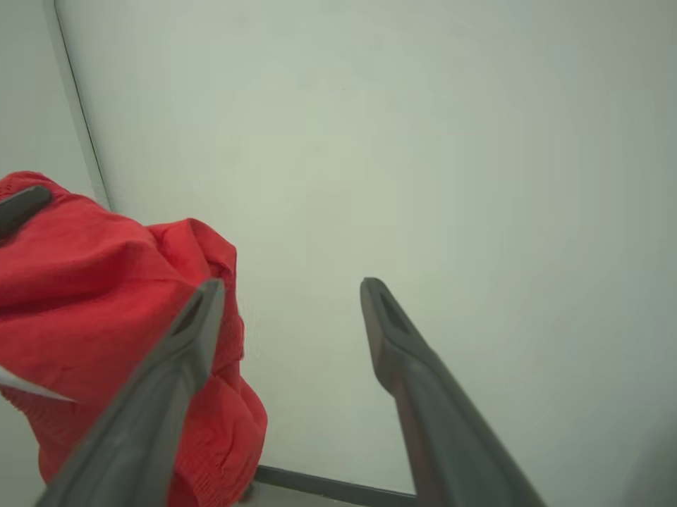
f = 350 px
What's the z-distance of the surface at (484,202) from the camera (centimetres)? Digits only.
49.7
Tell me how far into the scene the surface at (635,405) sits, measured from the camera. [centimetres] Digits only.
48.2
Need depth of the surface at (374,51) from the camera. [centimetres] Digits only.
49.1
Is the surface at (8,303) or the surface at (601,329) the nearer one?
surface at (8,303)
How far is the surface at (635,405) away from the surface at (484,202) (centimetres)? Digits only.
35.4
